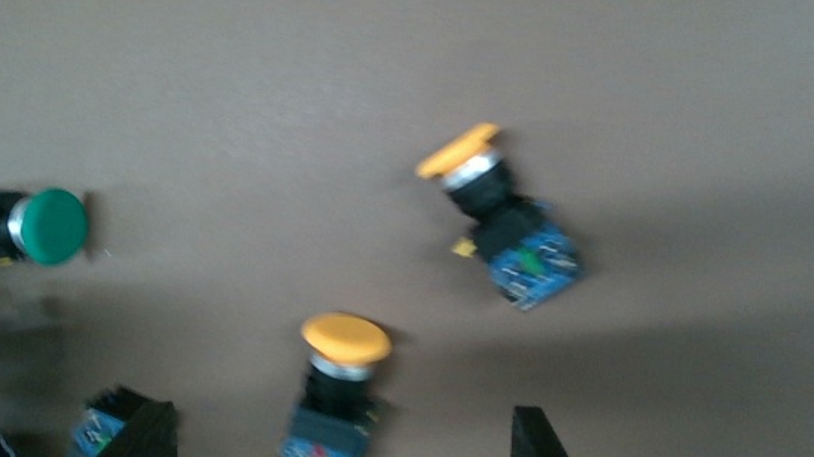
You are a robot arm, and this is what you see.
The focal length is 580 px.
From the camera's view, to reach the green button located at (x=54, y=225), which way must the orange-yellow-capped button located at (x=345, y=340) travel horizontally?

left

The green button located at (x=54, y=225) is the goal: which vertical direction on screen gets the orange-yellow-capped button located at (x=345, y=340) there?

up

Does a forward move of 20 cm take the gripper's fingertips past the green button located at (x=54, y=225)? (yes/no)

yes

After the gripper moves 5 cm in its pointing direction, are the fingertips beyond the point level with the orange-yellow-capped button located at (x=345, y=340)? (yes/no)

no

